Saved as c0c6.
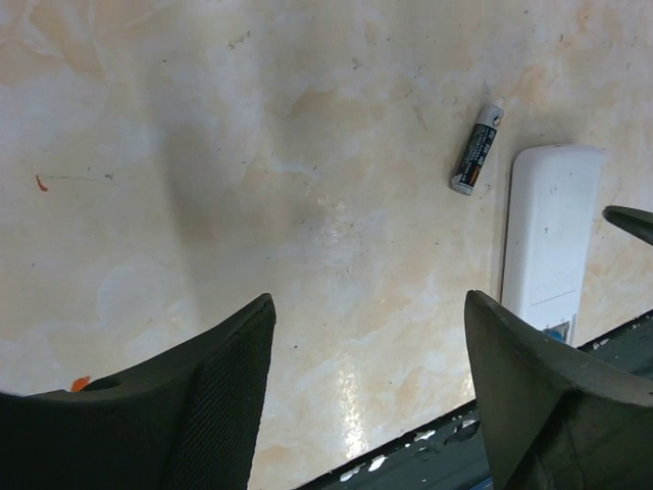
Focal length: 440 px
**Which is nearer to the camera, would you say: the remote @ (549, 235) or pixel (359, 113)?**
Pixel (359, 113), I think.

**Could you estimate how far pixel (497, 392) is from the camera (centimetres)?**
Somewhere near 10.7 centimetres.

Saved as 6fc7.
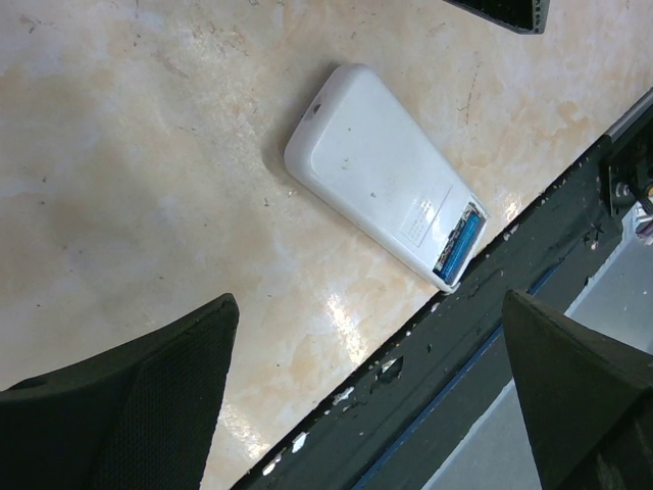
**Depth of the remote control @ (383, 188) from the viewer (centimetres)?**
It's about 19.4 centimetres away.

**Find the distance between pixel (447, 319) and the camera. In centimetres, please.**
Approximately 27.3 centimetres.

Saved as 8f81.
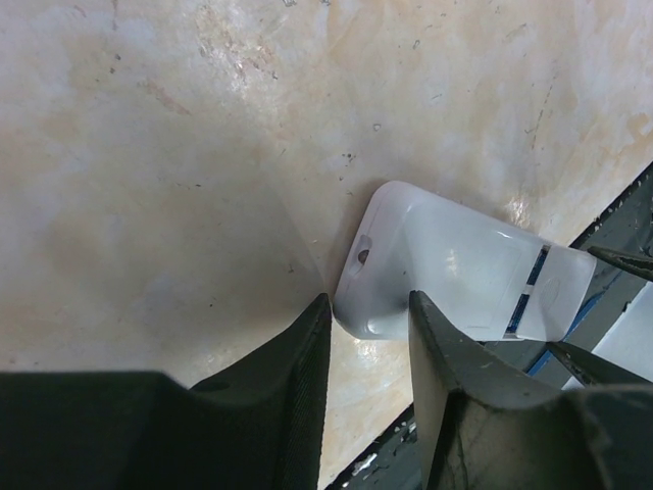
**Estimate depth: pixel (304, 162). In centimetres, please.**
That's 13.0 centimetres.

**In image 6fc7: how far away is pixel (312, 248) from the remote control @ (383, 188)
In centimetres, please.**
4.2 centimetres or so.

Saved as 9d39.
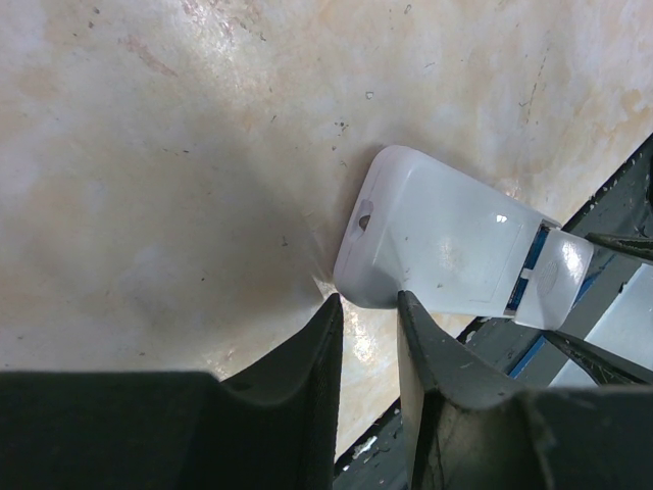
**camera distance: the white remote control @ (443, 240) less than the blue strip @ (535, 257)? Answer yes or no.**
Yes

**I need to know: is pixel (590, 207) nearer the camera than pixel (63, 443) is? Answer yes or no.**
No

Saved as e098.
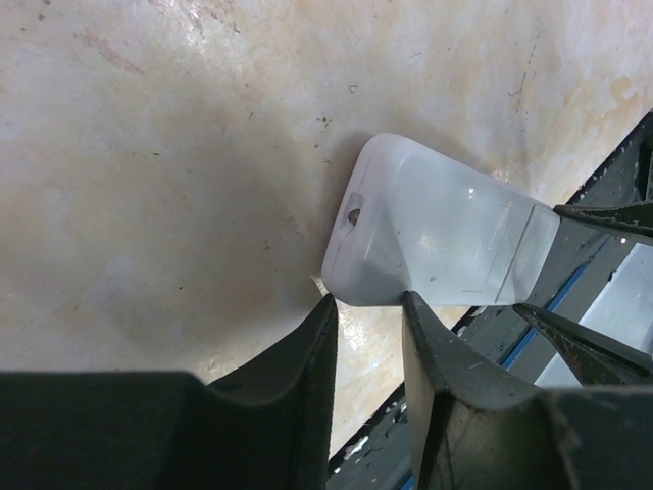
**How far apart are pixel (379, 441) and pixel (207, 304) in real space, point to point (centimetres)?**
12.5 centimetres or so.

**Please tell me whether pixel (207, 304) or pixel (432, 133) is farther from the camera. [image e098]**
Pixel (432, 133), I'd say.

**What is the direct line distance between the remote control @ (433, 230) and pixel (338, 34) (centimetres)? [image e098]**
It's about 6.8 centimetres.

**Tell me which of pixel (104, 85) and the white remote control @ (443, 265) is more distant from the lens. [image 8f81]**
I'd go with the white remote control @ (443, 265).

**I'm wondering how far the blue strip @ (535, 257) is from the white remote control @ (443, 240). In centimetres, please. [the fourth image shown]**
Estimated: 6.7 centimetres.

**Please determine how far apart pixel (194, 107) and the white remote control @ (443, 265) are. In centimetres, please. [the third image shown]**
I'd say 9.8 centimetres.

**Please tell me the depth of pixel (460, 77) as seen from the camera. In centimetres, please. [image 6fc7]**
23.0 centimetres.

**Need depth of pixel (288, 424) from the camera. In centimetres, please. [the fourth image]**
I'd say 5.8 centimetres.

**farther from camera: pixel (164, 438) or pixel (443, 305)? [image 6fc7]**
That would be pixel (443, 305).

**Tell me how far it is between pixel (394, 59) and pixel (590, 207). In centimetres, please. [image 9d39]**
Just about 19.3 centimetres.

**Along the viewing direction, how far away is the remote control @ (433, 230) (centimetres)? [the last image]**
Approximately 14.8 centimetres.

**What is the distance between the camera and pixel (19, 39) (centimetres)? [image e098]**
Maybe 8.4 centimetres.

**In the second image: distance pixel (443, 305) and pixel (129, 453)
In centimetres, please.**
About 21.2 centimetres apart.

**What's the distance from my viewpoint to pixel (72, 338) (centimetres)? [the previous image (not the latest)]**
The camera is 11.1 centimetres from pixel (72, 338).

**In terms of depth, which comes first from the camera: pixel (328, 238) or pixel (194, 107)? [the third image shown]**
Pixel (194, 107) is closer to the camera.

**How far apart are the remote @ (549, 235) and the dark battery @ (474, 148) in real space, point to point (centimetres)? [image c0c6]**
About 6.5 centimetres, straight-line.

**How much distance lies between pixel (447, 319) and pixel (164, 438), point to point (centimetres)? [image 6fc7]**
About 20.7 centimetres.

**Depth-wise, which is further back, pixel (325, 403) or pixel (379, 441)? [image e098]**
I think pixel (379, 441).

